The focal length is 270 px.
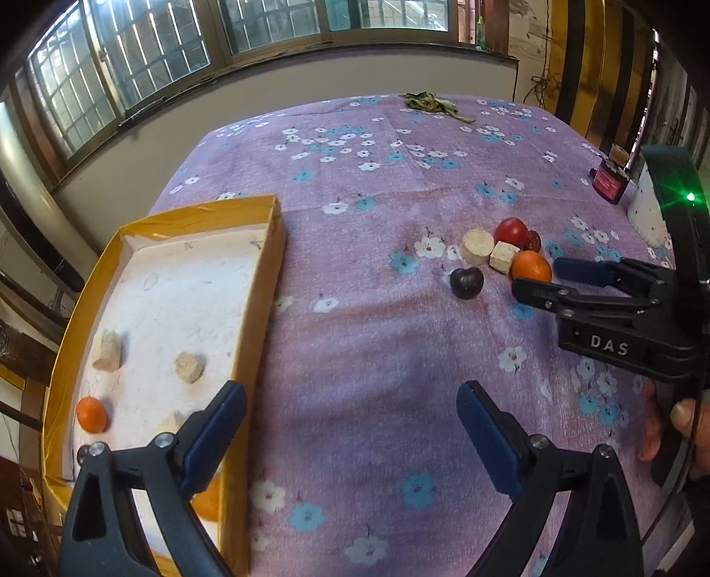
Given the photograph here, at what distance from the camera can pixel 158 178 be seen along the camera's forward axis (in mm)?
1069

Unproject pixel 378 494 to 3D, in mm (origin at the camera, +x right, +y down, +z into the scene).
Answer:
(17, 112, 134)

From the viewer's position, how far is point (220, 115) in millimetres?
905

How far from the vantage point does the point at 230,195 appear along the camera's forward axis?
31.4 centimetres

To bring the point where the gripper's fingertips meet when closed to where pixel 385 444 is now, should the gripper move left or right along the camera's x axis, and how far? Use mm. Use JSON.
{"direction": "right", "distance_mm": 22}

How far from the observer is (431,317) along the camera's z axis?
0.191 m

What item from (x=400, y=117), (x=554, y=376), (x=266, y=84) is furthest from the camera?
(x=266, y=84)

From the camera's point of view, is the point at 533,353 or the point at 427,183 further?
the point at 427,183

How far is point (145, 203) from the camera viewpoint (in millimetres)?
1162

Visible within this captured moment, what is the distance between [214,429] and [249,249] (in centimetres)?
19.9

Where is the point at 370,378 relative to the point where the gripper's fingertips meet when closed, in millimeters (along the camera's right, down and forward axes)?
(13, 13, 43)

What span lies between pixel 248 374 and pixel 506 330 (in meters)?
0.181

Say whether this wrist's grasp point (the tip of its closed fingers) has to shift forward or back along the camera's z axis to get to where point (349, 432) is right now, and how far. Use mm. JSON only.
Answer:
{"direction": "forward", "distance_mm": 26}

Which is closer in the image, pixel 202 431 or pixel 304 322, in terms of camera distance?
pixel 202 431

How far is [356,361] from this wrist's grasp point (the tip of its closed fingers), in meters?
0.051

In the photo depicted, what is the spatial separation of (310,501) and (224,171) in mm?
429

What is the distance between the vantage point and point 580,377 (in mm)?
148

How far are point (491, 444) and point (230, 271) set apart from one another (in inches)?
9.41

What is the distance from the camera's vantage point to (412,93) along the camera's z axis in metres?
0.439

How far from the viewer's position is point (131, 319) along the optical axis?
8.44 inches

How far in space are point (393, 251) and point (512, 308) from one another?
4.29 inches

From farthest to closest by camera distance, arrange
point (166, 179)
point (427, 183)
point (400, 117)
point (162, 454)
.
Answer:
point (166, 179) → point (400, 117) → point (427, 183) → point (162, 454)

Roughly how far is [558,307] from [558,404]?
7.4 centimetres

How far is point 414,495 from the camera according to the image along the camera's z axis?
0.130 m

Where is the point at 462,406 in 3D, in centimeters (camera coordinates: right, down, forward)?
(4.9, 4.4, 10.6)

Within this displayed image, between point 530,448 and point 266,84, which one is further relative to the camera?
point 266,84

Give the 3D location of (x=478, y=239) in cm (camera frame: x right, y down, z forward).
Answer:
(10.7, -5.5, 20.7)
